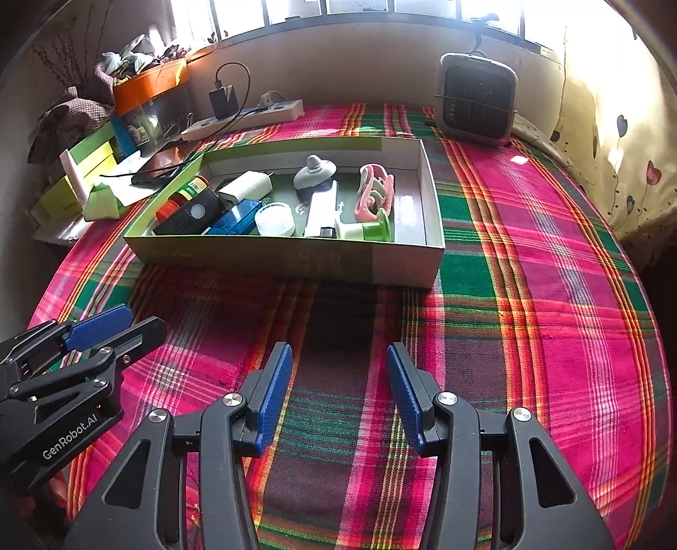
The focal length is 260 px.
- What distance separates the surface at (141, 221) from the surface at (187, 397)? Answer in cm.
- Best guess: 16.0 cm.
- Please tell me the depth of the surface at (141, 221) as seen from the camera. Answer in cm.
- Close to 17.8 cm.
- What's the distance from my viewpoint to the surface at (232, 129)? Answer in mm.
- I'd estimate 399 mm.
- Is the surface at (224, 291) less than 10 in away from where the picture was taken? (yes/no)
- Yes
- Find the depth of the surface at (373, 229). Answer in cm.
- 14.6 cm or so.
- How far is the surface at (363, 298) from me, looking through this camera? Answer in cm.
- Around 15.0 cm.
